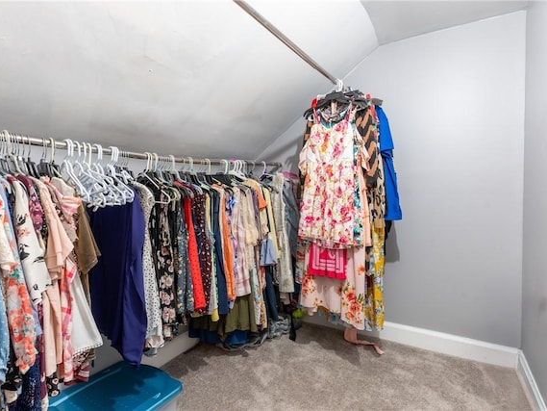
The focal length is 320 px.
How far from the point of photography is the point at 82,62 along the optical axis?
121 centimetres

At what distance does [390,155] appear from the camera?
1835mm

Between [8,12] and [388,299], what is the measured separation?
2431 millimetres

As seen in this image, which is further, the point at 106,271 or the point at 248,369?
the point at 248,369

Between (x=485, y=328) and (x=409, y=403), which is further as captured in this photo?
(x=485, y=328)

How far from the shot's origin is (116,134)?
1632mm

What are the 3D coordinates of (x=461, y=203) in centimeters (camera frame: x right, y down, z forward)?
(121, -1, 199)

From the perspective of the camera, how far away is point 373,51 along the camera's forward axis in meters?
2.22

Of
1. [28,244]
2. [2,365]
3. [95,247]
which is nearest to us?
[2,365]

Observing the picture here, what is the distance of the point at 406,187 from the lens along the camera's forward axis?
2164 millimetres

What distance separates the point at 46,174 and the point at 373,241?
1.58m

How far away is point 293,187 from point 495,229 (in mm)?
1321

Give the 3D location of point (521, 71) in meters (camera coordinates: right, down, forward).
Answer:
(1.45, -0.78, 1.79)

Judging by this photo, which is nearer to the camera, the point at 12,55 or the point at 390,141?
the point at 12,55

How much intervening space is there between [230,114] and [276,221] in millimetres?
744

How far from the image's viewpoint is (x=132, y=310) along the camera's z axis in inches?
51.2

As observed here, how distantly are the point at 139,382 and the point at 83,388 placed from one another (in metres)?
0.25

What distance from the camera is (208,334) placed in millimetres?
2092

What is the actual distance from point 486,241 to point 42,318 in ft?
7.37

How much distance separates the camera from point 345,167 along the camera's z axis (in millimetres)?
1751

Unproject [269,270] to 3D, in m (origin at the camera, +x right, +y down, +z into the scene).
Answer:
(-0.02, 0.44, 2.14)

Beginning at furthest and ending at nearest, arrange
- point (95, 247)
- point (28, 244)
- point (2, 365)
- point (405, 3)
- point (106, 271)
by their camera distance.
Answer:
1. point (405, 3)
2. point (106, 271)
3. point (95, 247)
4. point (28, 244)
5. point (2, 365)

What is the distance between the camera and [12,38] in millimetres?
1033
